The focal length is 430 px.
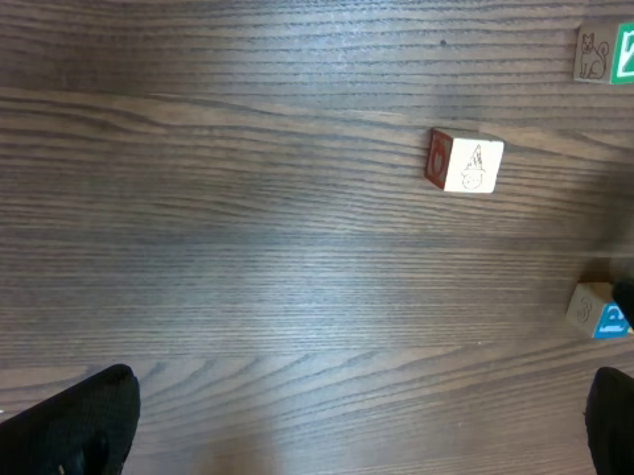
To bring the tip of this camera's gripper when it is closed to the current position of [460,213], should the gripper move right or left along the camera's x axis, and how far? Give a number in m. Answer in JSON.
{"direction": "right", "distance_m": 0.084}

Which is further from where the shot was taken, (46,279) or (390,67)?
(46,279)

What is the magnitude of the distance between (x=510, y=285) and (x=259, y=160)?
0.197m

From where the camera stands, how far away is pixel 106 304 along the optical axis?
26.0cm

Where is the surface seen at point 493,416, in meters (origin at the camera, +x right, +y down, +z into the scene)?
(0.151, 0.153, 0.352)

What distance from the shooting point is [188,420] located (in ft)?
0.998

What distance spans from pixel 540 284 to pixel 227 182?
0.760 feet

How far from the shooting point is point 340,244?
0.266m

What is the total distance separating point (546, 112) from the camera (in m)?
0.250

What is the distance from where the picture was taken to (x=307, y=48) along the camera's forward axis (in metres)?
0.219

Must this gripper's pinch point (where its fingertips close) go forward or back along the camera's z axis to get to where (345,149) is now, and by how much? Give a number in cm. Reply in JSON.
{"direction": "forward", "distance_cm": 14.7}

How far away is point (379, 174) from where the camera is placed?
0.251 metres

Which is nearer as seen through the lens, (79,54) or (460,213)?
(79,54)

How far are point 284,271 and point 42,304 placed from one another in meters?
0.136

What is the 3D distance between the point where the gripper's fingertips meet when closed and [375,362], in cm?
22.4

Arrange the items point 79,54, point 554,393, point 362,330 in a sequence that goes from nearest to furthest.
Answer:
point 79,54 < point 362,330 < point 554,393

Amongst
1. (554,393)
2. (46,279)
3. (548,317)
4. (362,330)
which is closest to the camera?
(46,279)

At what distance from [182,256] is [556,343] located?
291 mm

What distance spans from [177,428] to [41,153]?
7.72 inches

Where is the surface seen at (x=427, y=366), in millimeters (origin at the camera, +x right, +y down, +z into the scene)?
(84, 98, 318)

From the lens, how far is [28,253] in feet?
0.794

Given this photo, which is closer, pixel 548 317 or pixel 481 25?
pixel 481 25

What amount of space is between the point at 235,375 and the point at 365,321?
9.4 cm

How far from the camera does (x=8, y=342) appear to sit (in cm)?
26.1

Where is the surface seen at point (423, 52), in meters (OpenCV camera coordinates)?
(0.057, -0.100, 0.227)

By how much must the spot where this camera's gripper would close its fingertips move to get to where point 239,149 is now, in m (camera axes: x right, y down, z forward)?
(-0.049, -0.081, 0.140)

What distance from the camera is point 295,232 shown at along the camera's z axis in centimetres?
25.9
